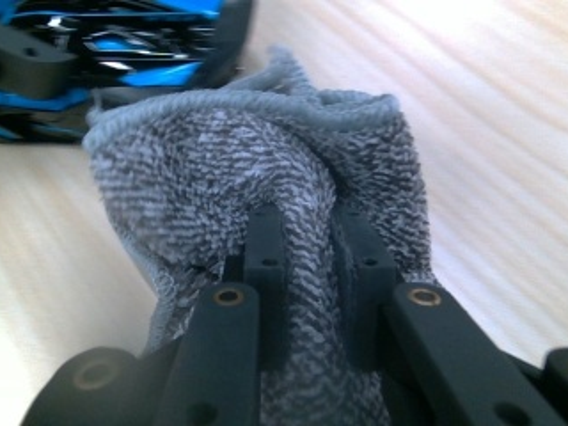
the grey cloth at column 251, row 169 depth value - 8.6 cm
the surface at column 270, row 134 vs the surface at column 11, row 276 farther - The surface at column 11, row 276
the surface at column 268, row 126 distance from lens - 8.9 cm
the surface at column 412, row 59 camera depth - 15.2 cm
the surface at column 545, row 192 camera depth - 12.7 cm
